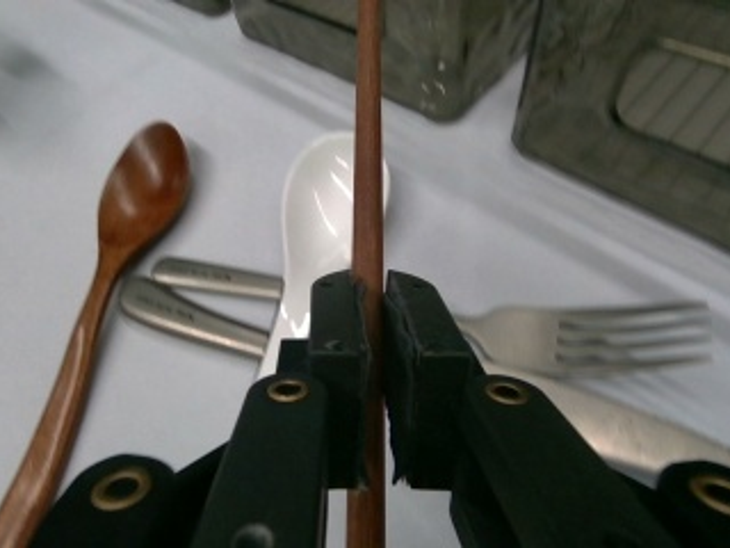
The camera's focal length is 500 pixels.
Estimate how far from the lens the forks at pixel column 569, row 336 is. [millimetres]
164 mm
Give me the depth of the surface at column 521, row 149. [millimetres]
208 mm
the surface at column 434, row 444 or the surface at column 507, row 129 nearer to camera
The surface at column 434, row 444
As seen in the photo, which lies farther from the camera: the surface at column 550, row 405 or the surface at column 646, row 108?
The surface at column 646, row 108
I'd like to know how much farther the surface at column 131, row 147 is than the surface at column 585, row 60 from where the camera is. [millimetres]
56 mm
